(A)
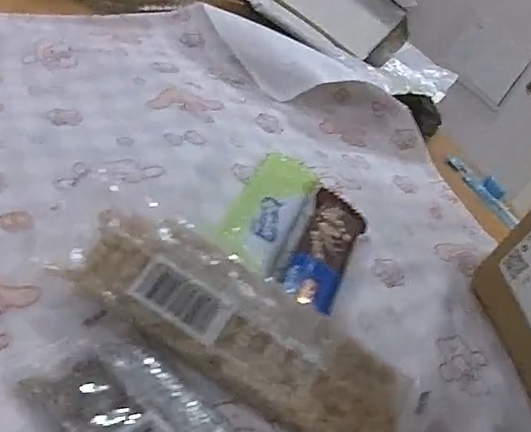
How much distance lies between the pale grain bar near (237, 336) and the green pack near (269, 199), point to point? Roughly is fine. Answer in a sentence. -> I'd say 89 mm.
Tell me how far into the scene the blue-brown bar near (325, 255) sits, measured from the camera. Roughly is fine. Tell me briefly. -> Somewhere near 211 mm.
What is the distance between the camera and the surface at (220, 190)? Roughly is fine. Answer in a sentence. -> The depth is 236 mm.
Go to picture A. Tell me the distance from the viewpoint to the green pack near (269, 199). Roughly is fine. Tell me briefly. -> Close to 228 mm.
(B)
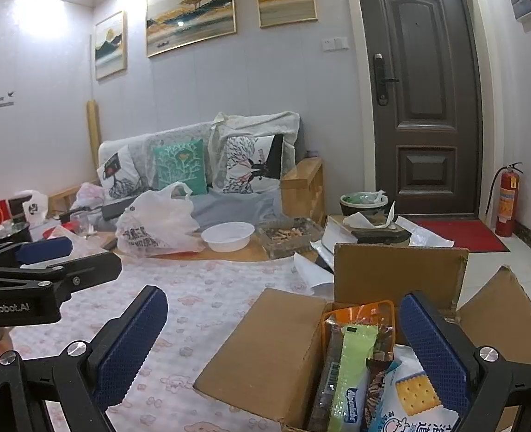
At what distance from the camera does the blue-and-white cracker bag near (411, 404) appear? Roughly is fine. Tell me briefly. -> Estimated at 151 mm.
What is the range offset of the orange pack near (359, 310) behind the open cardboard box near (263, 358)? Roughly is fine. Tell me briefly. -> 44 mm more distance.
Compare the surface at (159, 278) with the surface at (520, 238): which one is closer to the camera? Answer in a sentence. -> That's the surface at (159, 278).
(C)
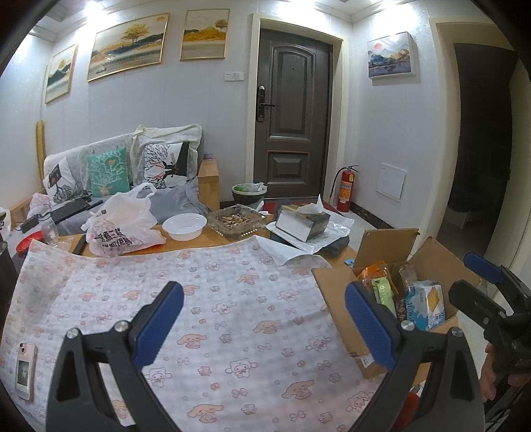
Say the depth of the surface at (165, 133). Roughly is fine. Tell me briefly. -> Close to 1396 mm.
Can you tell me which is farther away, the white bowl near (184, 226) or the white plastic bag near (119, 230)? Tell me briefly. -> Looks like the white bowl.
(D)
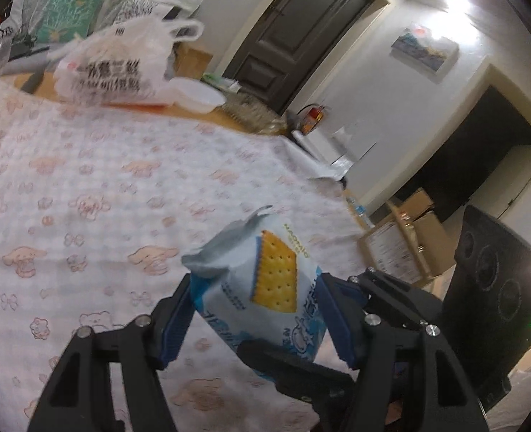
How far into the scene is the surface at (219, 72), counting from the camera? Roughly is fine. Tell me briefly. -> Somewhere near 1467 mm.
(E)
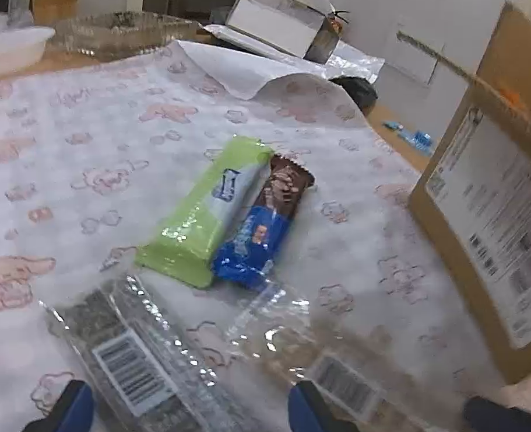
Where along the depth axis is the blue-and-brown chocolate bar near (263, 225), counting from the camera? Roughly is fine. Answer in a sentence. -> The blue-and-brown chocolate bar near (263, 225) sits about 181 mm away.
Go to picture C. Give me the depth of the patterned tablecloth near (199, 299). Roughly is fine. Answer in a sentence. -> That's 376 mm.
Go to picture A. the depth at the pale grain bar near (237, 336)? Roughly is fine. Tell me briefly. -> Estimated at 153 mm.
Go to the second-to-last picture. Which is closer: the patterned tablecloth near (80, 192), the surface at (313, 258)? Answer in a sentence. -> The patterned tablecloth near (80, 192) is closest.
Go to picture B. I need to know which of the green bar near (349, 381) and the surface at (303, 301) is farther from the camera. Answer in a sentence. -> The surface at (303, 301) is the more distant one.
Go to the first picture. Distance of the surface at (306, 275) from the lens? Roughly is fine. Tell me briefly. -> Somewhere near 195 mm.
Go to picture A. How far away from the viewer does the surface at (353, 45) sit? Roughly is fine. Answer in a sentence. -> The camera is 390 mm from the surface at (353, 45).
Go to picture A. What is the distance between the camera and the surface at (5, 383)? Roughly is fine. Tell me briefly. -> 122 mm from the camera.
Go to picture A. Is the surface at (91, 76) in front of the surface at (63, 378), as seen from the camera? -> Nope.
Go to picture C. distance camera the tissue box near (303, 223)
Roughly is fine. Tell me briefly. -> Maybe 503 mm.
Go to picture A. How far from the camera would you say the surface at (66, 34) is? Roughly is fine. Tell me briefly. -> Approximately 323 mm.
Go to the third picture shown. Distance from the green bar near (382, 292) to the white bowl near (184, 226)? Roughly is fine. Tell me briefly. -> About 559 mm, straight-line.
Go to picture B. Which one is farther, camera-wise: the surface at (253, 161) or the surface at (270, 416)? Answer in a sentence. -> The surface at (253, 161) lies farther out.
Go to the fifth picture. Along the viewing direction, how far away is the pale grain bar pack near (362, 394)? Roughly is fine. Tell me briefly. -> Estimated at 135 mm.
